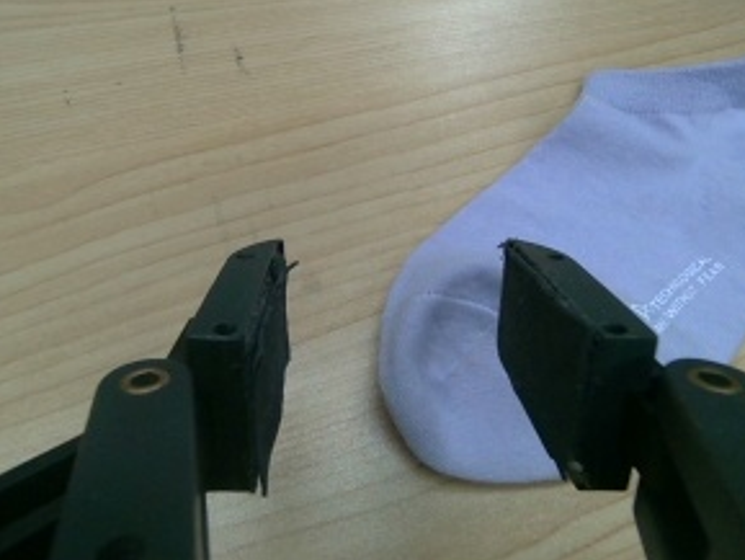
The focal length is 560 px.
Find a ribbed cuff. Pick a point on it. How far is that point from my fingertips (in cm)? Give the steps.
Where the fingertips would meet: at (385, 290), depth ≈ 11.4 cm
Ribbed cuff: at (725, 83), depth ≈ 19.5 cm
Forward = object depth − fingertip depth = 19.5 − 11.4 = 8.1 cm
Right of the fingertips ≈ 12.6 cm
Down from the fingertips ≈ -6.7 cm
Straight-line distance = √(forward² + right² + down²) = √(8.1² + 12.6² + (-6.7)²) = 16.4 cm
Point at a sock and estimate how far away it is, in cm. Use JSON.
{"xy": [689, 184], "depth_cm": 18.0}
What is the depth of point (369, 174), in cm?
18.6
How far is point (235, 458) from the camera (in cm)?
7.4
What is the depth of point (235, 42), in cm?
21.8
